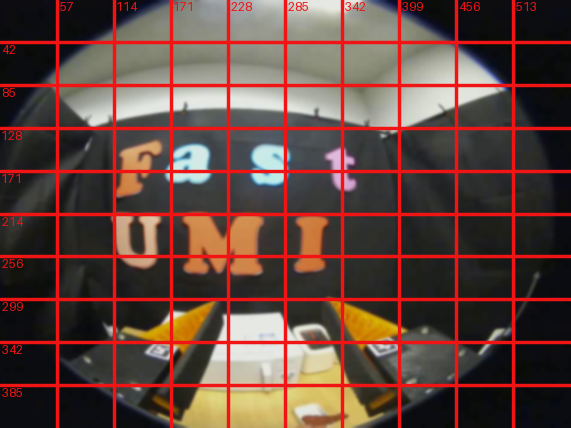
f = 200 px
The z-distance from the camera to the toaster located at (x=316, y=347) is 46 cm.
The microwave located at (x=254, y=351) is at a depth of 36 cm.
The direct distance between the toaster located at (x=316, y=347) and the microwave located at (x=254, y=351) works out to 21 cm.
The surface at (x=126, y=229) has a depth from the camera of 69 cm.
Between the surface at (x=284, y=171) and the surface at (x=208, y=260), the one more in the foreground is the surface at (x=208, y=260).
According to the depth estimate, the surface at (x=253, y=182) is 85 cm from the camera.
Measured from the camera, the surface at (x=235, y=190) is 83 cm away.
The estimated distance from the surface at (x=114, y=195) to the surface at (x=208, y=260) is 62 cm.
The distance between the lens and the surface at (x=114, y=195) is 69 cm.
